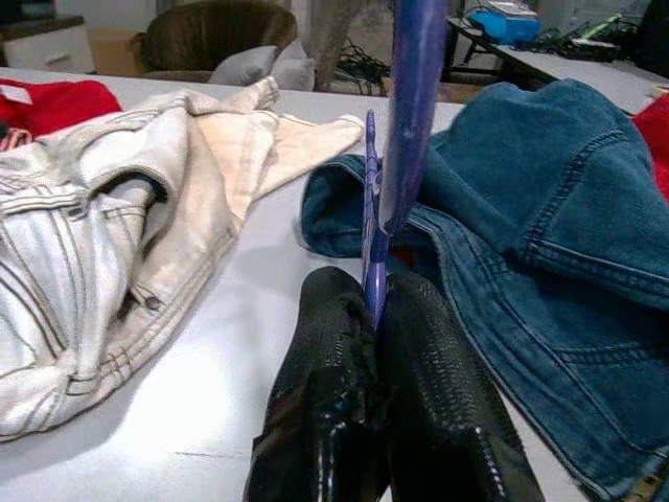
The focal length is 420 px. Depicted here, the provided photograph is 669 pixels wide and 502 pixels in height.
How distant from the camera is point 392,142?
0.197ft

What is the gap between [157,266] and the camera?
0.750 feet

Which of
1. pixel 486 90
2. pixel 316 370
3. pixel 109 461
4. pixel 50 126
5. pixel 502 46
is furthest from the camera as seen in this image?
pixel 502 46

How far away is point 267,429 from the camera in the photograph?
6.0 centimetres

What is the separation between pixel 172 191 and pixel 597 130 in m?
0.247

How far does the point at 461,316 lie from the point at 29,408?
0.196 m

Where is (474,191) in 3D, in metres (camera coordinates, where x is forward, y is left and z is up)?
(0.253, -0.085, 0.034)

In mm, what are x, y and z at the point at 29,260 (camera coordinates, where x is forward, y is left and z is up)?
(178, 129, -6)

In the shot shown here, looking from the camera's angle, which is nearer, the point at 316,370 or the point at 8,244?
the point at 316,370

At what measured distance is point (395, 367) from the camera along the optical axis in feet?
0.219

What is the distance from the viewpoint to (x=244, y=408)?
0.194 metres

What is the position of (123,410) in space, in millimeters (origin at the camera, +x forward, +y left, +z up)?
(187, 94, -73)

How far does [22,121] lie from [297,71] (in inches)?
37.85

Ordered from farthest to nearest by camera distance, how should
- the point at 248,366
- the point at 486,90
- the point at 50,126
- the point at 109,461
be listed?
the point at 50,126
the point at 486,90
the point at 248,366
the point at 109,461

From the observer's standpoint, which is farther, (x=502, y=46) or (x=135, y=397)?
(x=502, y=46)

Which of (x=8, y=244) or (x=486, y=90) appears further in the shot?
(x=486, y=90)

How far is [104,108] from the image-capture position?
42.0cm

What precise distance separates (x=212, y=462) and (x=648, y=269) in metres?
0.204

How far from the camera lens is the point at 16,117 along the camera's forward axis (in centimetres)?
39.1

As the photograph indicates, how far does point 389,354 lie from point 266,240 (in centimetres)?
24.6

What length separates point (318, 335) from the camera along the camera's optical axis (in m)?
0.067

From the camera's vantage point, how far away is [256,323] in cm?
23.7

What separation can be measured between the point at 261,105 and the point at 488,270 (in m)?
0.388
